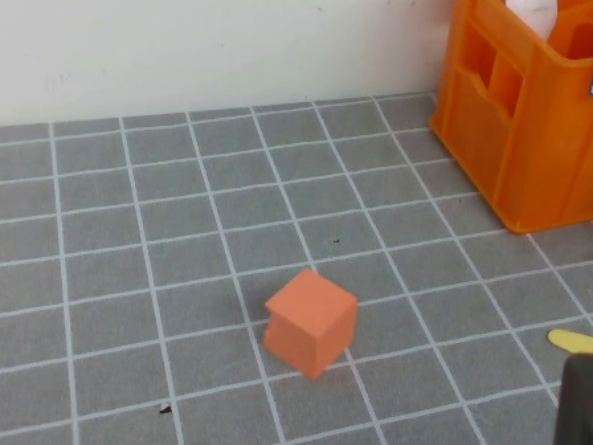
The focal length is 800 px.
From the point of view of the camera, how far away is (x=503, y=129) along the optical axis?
1.748ft

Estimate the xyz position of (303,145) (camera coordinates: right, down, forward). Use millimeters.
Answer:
(6, -61, 625)

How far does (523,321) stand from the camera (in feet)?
1.612

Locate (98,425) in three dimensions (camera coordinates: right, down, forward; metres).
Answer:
(-0.103, 0.106, 0.423)

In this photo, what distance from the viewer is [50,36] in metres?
0.593

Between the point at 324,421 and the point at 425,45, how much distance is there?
1.186ft

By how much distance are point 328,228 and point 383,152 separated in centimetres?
10.2

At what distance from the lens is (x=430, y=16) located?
25.64 inches

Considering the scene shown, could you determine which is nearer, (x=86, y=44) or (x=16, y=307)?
(x=16, y=307)

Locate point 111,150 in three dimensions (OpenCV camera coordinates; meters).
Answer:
(-0.140, -0.055, 0.609)

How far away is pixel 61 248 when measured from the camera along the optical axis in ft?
1.719

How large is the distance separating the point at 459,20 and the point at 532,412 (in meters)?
0.280

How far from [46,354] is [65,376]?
0.021m

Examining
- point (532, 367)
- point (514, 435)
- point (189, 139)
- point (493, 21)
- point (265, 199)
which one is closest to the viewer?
point (514, 435)

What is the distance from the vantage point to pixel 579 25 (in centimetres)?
53.7

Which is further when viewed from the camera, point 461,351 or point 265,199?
point 265,199

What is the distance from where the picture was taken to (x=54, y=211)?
55.2 centimetres

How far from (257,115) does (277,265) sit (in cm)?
17.8

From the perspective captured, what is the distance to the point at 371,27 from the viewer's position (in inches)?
25.44

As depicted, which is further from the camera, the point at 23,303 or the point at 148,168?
the point at 148,168

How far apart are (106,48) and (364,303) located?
0.932 ft

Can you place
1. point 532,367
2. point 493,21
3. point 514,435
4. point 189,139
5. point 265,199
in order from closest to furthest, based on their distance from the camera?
point 514,435
point 532,367
point 493,21
point 265,199
point 189,139

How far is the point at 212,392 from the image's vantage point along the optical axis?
441 mm
